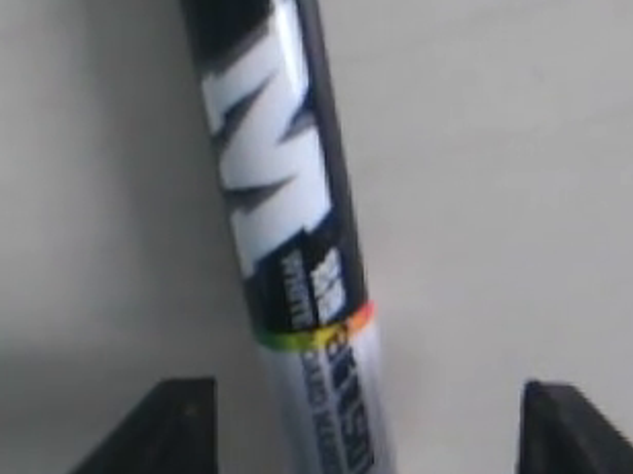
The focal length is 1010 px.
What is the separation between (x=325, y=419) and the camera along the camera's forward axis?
0.120 metres

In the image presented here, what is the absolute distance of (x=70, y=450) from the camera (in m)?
0.141

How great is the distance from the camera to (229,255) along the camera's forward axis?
128mm

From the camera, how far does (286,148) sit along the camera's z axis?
0.106 metres

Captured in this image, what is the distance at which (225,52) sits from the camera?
0.103m

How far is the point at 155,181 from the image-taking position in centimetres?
12.4

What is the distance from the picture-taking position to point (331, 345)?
0.116 meters

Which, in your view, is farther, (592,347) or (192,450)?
(592,347)

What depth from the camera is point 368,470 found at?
12.4cm

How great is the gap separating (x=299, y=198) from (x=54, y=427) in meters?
0.054

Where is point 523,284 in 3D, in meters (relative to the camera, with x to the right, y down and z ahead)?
(0.026, 0.006, 0.128)

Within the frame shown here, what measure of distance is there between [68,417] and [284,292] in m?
0.043

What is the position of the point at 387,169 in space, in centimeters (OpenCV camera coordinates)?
(0.9, -0.8, 12.2)

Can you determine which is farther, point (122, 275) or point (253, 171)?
point (122, 275)

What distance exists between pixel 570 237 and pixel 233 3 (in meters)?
0.052

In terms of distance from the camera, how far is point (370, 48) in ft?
0.379

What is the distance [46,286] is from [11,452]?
0.087ft

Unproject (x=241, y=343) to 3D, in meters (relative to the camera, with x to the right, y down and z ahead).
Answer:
(-0.010, 0.014, 0.133)

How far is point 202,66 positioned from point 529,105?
3.9cm

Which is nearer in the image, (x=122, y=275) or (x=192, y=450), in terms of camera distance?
(x=192, y=450)

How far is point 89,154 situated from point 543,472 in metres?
0.064
